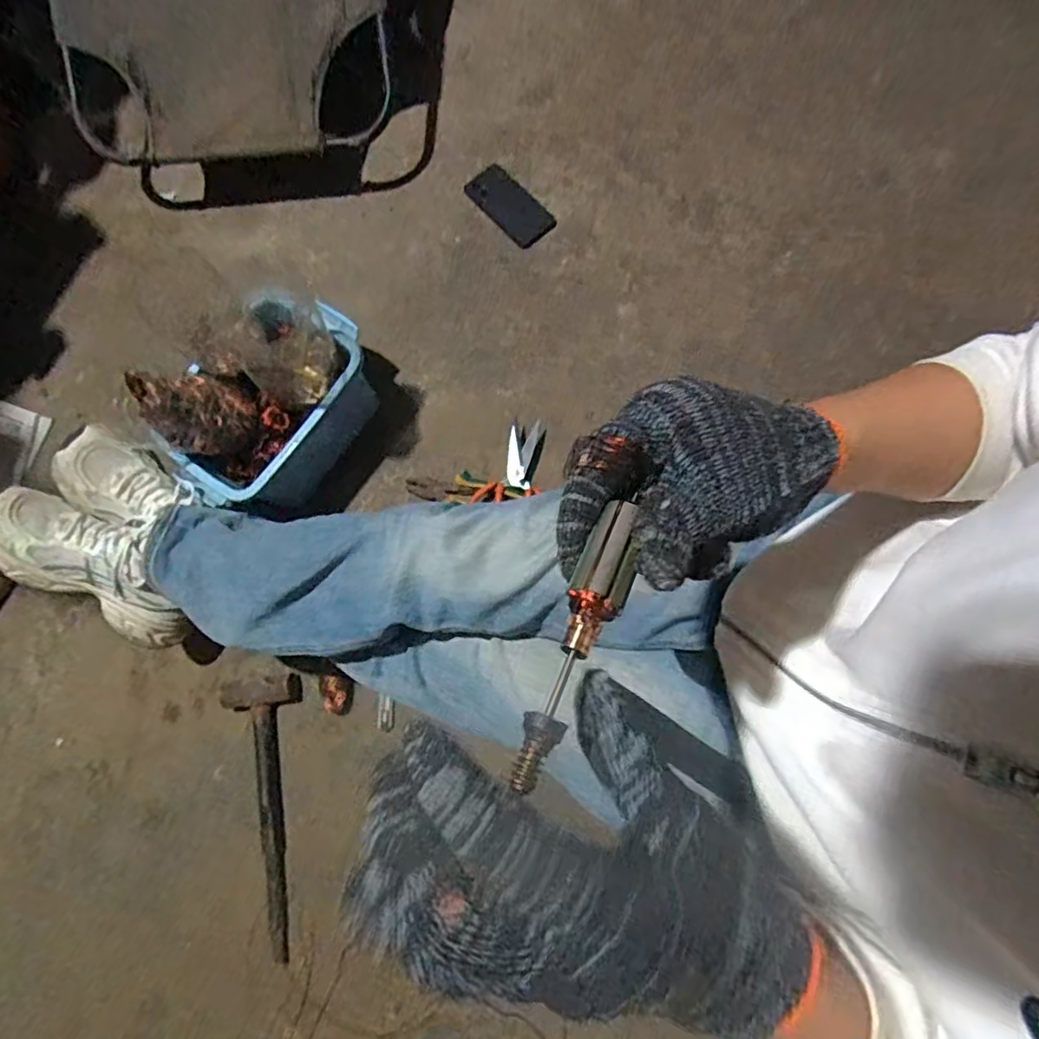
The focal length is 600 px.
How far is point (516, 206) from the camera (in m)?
0.950
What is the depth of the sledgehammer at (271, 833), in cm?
80.3
